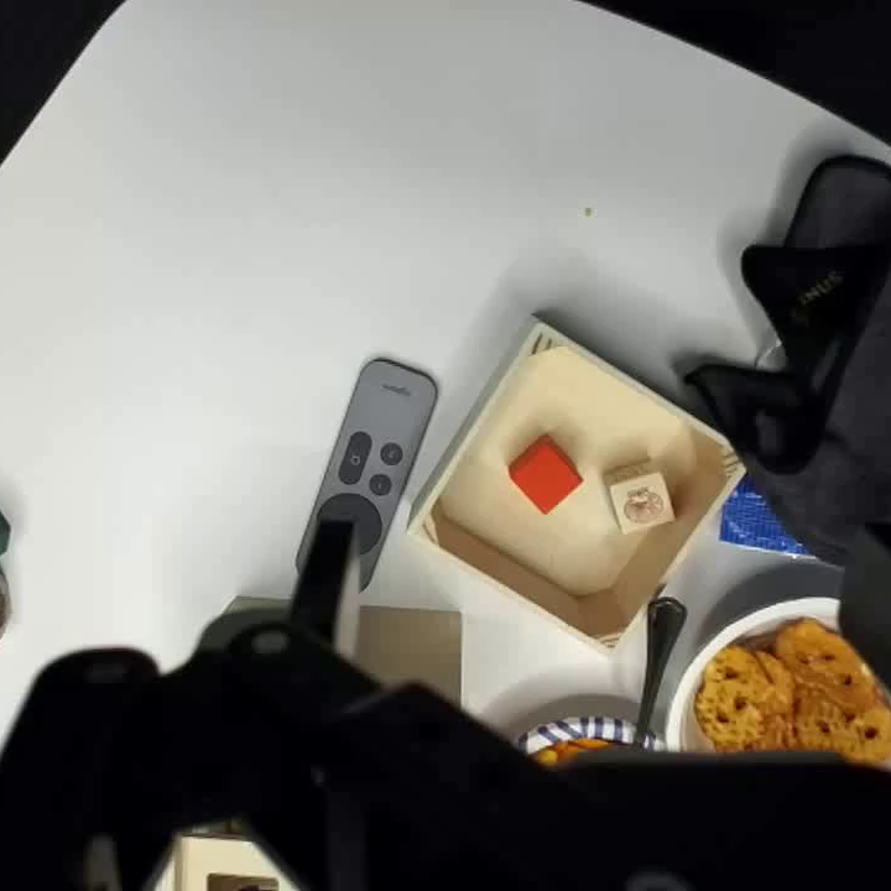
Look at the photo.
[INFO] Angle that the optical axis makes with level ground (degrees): 77
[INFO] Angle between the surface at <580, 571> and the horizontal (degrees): 2
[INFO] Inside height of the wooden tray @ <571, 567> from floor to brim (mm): 34
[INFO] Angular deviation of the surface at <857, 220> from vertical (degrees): 76
